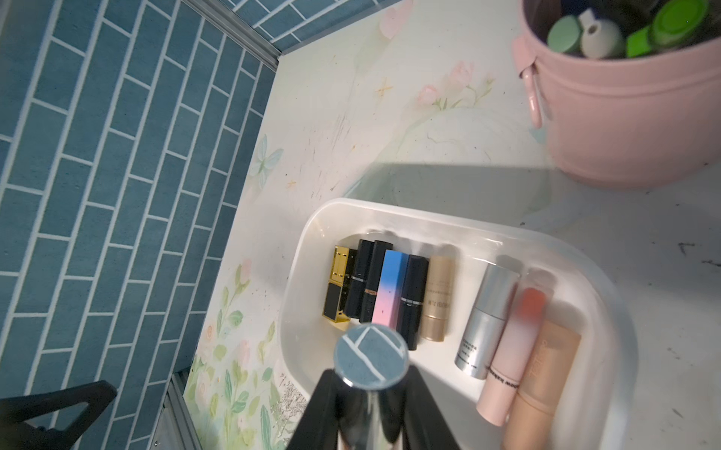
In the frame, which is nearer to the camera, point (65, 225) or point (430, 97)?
point (430, 97)

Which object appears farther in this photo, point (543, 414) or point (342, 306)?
point (342, 306)

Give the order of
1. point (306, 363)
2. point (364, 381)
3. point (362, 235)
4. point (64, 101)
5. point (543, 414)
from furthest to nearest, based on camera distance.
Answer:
point (64, 101)
point (362, 235)
point (306, 363)
point (543, 414)
point (364, 381)

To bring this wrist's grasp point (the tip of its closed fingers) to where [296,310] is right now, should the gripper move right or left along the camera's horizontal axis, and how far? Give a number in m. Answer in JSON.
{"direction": "left", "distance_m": 0.071}

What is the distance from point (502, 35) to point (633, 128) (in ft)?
0.618

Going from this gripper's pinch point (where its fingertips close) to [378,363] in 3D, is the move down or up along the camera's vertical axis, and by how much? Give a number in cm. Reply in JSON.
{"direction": "up", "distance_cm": 1.8}

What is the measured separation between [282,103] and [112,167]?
1.049ft

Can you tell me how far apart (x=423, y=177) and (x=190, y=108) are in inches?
20.30

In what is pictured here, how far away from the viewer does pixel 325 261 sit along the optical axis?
0.928ft

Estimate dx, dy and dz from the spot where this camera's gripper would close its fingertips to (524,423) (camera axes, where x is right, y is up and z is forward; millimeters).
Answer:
(102, -63, 67)

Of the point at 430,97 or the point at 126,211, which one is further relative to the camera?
the point at 126,211

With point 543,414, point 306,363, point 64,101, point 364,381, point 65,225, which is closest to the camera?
point 364,381

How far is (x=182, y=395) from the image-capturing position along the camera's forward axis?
53.9 cm

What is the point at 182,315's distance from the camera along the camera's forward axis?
22.96 inches

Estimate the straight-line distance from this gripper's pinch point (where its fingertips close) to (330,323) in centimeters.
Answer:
21.1

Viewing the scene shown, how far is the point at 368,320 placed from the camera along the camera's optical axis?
0.816ft

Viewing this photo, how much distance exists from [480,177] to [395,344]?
19.7cm

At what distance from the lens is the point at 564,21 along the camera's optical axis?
3.64 inches

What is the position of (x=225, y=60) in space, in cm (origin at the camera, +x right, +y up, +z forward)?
(-29.6, 34.3, 54.0)

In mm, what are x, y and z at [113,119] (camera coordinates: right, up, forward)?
(-434, 184, 438)

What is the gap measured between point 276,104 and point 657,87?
553 mm

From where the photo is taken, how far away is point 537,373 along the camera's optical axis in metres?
0.163

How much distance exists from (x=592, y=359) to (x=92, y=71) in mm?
710

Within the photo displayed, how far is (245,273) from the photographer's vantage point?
18.36 inches

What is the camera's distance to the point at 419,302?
222mm

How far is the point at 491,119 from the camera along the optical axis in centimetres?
23.2

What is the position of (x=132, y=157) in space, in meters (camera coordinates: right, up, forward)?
(-0.426, 0.130, 0.465)
